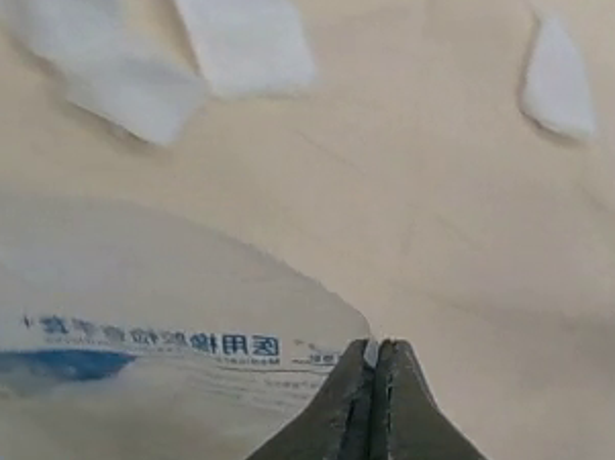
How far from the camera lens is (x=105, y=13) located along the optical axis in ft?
0.913

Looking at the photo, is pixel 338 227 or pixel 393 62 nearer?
pixel 338 227

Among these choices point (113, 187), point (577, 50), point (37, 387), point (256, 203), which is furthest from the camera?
point (577, 50)

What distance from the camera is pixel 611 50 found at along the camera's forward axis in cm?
48.1

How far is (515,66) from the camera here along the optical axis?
0.425 m

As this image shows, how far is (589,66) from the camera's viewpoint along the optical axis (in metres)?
0.464

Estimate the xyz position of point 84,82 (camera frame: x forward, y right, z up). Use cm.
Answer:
(28.5, -7.5, 5.0)

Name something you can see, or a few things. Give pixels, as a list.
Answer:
- clear gauze packet (107,303)

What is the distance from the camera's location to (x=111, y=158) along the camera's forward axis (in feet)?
0.990

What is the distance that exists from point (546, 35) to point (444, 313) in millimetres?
176

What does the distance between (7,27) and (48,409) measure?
0.132 metres

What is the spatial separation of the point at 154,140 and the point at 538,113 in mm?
219

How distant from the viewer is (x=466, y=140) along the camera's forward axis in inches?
15.64

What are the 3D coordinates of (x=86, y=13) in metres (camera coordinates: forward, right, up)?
(0.276, -0.072, 0.072)

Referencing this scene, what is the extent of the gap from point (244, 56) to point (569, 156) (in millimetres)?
209

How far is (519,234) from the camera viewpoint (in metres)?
0.406

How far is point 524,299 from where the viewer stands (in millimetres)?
399

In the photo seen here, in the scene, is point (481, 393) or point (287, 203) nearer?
point (287, 203)
